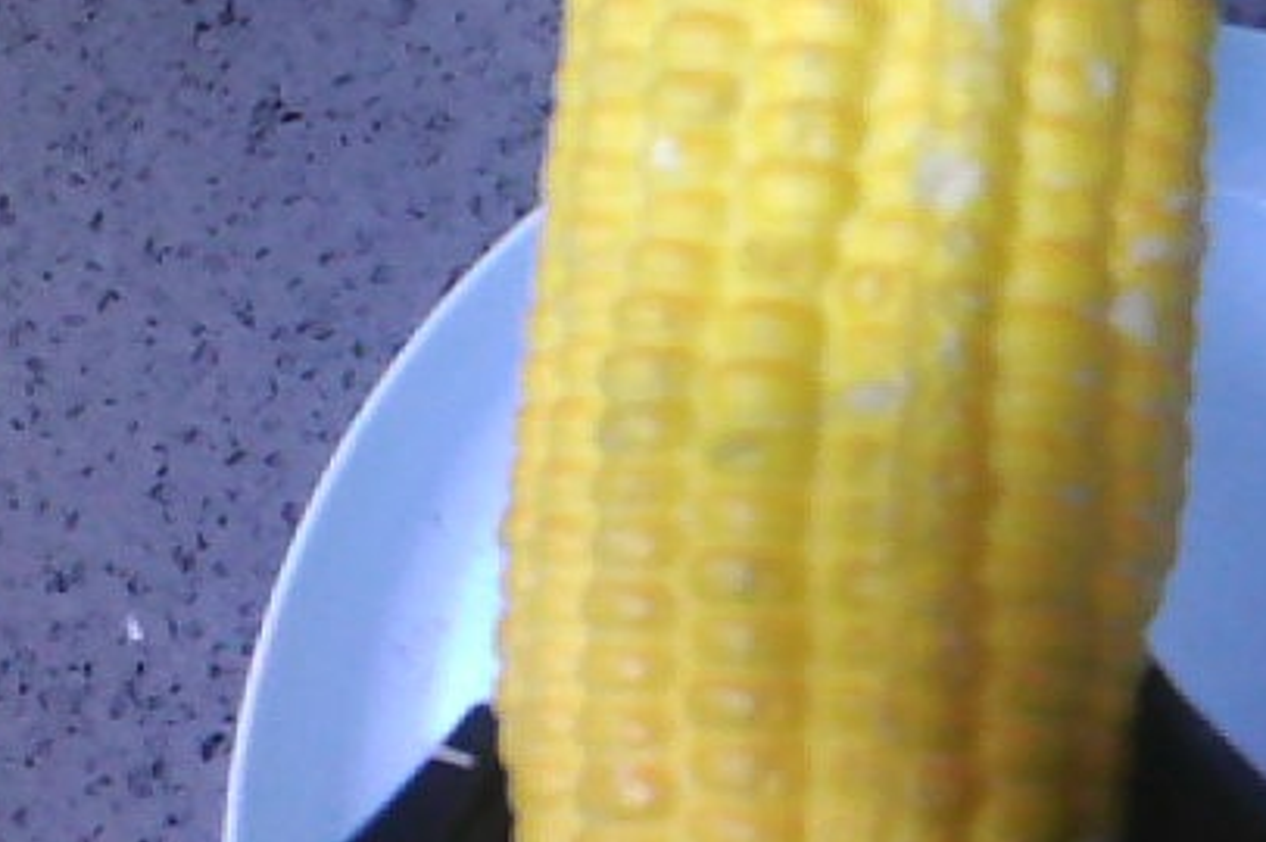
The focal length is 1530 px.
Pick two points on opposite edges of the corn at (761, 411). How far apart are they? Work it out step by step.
Physical size: about 4.1 cm
Edge pixels: (527, 396), (1186, 439)
Size in the image = sqrt((1186 - 527)^2 + (439 - 396)^2) = 660 px
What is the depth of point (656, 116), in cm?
9.2
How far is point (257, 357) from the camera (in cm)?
21.8
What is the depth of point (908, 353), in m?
0.086
